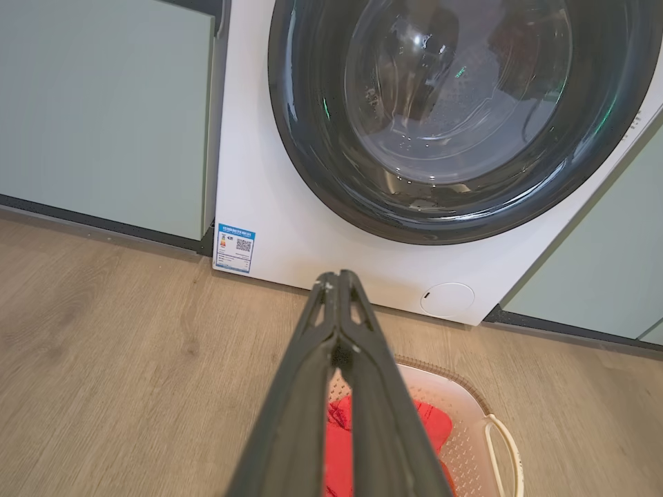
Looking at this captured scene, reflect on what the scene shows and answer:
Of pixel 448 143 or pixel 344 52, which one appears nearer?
pixel 344 52

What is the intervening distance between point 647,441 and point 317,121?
0.953m

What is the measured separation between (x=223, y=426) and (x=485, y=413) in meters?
0.373

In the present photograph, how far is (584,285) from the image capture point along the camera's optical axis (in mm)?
693

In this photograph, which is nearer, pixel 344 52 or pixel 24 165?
pixel 344 52

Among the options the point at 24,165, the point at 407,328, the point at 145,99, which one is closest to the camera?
the point at 145,99

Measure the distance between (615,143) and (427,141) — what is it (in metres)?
0.256

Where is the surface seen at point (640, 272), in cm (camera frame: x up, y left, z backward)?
(-5.1, -64.8, -66.5)

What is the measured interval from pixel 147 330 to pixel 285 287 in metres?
0.267

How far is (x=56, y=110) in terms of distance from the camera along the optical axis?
50.1 centimetres

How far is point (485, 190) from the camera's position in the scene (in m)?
0.514

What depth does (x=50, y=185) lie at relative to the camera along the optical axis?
59.3 centimetres

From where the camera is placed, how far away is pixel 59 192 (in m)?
0.604

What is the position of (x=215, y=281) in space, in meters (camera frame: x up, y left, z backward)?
(-0.067, 0.235, -0.707)

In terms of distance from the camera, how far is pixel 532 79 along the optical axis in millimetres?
435

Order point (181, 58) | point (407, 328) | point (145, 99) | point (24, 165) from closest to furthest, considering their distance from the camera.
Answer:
point (181, 58)
point (145, 99)
point (24, 165)
point (407, 328)

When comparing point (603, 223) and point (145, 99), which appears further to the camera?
point (603, 223)

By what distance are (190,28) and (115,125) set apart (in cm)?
19.6

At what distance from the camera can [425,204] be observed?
0.533 m

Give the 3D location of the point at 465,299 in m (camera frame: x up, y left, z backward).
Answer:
(-0.110, -0.284, -0.712)

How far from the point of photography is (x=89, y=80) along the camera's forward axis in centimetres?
46.9

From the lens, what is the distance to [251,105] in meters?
0.468

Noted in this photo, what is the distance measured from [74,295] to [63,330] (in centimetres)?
7.3
